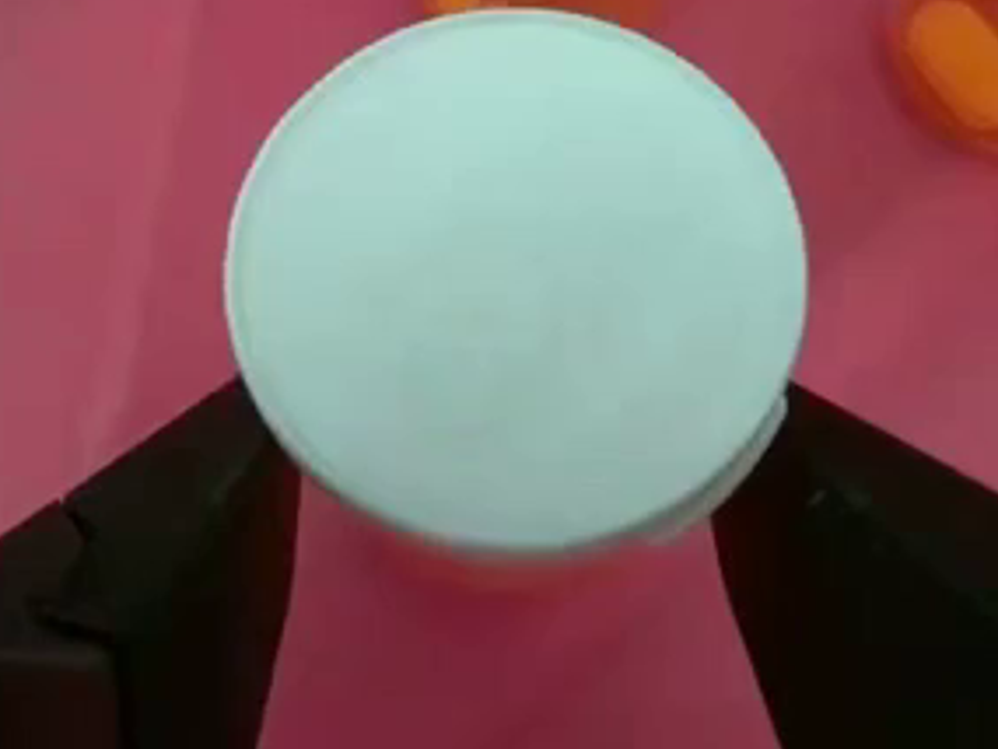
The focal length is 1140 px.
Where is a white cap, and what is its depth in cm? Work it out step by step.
Position in the image: (516, 264)
Edges: (225, 285), (803, 285)
Size in the image = 803 - 225 = 578 px
True size ≈ 3.9 cm
Depth = focal length × true size / size in the image = 1140 × 3.9 / 578 = 7.7 cm
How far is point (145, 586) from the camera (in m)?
0.065
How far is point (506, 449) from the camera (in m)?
0.072
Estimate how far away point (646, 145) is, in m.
0.080
